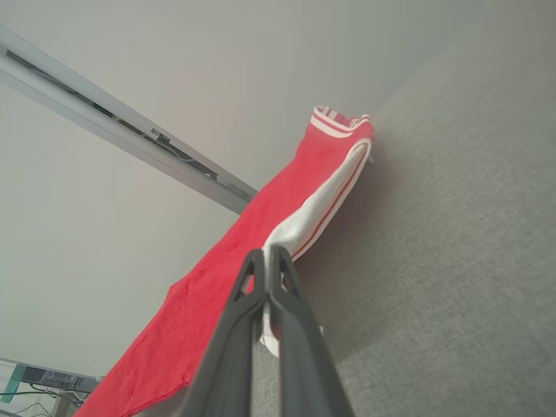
Seen from the camera, the point at 352,229 lies at a depth of 21.4 cm.
Of the point at 131,70 and the point at 504,288, the shallower in depth is the point at 504,288.
From the look of it, the point at 485,179 is 15.7 cm from the camera.
For the point at 73,106 versus the point at 538,285, the deeper object is the point at 73,106.
The point at 203,49 appears at a camera distance of 44.1 cm.
The distance of the point at 352,229 from the point at 504,288 is about 10.3 cm.
The actual distance between the point at 73,106 and the point at 203,49 is close to 23.4 cm.
